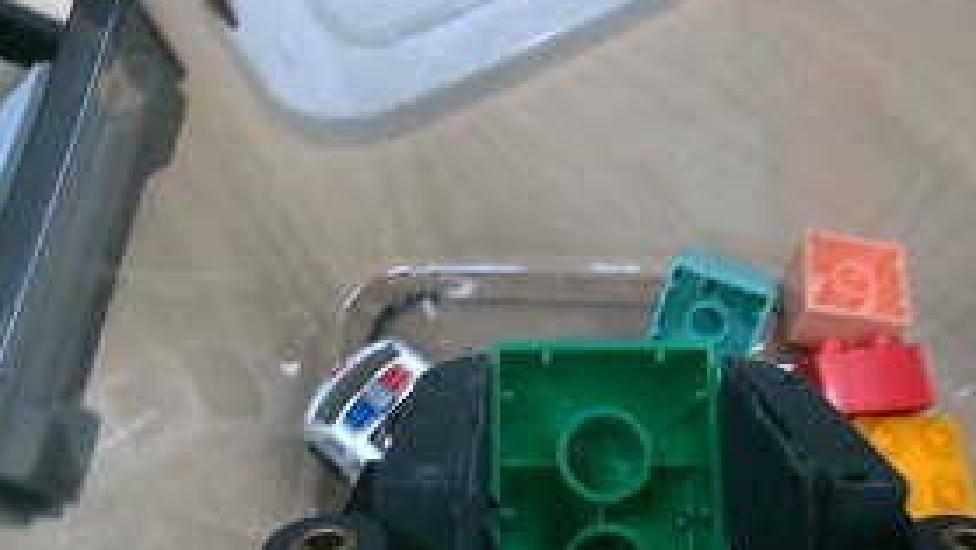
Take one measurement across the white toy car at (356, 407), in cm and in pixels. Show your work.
True span ≈ 3.7 cm
Endpoints: (329, 460), (391, 342)
Span in pixels = sqrt((391 - 329)^2 + (460 - 342)^2) = 133 px
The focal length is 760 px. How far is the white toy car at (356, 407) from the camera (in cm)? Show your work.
Depth = focal length * true span / span in pixels = 760 * 3.7 / 133 = 21.1 cm
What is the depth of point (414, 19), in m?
0.298
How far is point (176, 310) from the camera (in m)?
0.185
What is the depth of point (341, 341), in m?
0.255
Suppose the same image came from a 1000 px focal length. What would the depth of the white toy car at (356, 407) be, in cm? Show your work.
Depth = focal length * true span / span in pixels = 1000 * 3.7 / 133 = 27.8 cm
